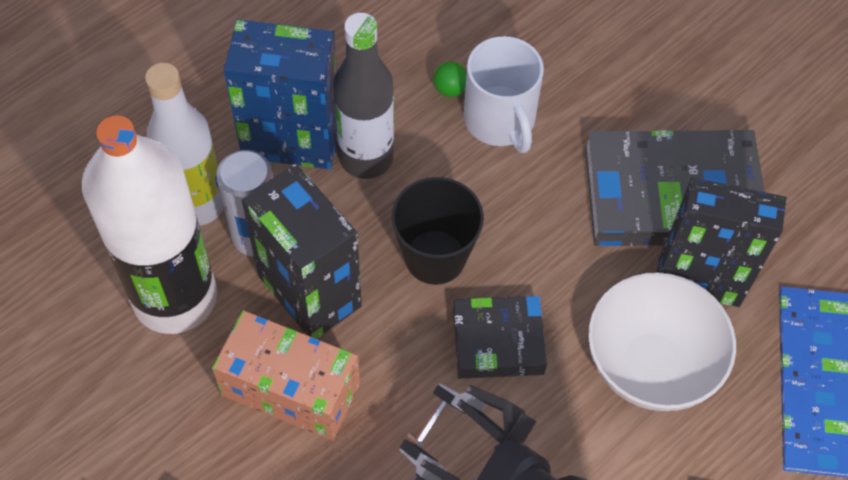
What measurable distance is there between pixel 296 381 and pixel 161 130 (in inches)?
10.66

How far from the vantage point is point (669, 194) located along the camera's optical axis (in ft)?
4.416

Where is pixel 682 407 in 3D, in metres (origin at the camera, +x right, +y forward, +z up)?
(0.246, 1.211, -0.159)

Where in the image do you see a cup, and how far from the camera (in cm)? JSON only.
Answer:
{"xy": [437, 227], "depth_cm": 134.6}

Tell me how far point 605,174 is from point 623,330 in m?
0.172

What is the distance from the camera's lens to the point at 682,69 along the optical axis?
1460 mm

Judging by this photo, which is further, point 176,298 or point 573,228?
point 573,228

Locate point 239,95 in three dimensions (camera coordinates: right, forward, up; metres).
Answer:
(-0.186, 1.283, 0.146)

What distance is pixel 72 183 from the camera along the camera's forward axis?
137.5 centimetres

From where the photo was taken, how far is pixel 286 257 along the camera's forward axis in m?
1.170

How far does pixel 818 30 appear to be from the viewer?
1.490 metres

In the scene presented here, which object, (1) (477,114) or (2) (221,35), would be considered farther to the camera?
(2) (221,35)

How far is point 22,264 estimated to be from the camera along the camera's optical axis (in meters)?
1.329

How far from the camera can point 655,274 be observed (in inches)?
50.20

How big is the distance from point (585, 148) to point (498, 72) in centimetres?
12.8

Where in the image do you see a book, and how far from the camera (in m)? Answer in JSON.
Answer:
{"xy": [659, 177], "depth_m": 1.356}

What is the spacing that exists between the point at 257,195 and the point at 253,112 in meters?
0.154

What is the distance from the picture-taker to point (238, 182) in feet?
4.018

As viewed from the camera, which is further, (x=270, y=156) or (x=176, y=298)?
(x=270, y=156)
